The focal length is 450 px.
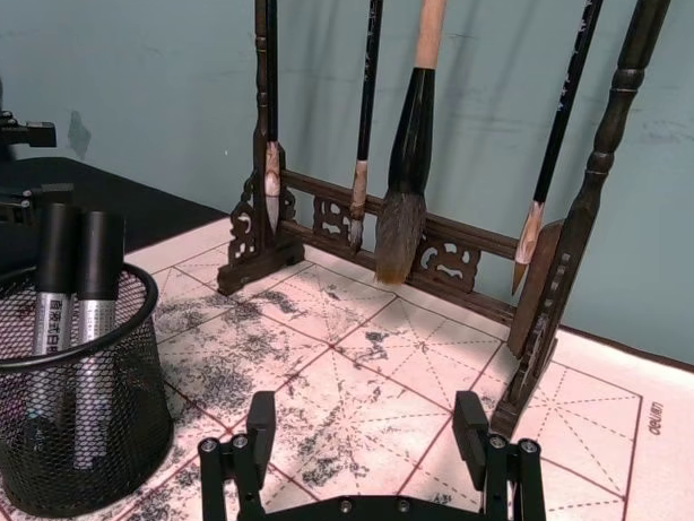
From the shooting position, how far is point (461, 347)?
353 mm

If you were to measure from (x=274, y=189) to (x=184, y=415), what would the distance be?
7.35 inches

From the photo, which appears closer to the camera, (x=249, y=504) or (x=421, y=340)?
(x=249, y=504)

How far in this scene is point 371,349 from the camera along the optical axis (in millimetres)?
344

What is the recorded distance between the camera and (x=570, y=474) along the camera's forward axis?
9.99 inches

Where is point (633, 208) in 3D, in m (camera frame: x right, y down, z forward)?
(0.217, -0.039, 0.336)

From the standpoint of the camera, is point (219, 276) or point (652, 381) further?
point (219, 276)

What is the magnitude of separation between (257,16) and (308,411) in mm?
289

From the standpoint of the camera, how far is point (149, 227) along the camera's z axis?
52.3cm

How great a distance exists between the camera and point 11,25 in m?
0.72

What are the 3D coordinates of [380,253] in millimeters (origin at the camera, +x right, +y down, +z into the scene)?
(23, -5, 308)

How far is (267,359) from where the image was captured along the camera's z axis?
326 millimetres

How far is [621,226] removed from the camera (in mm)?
344

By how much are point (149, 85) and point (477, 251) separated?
0.52m

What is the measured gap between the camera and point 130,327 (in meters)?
0.20

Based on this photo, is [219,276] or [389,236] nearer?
[389,236]

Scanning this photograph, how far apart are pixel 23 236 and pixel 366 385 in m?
0.41
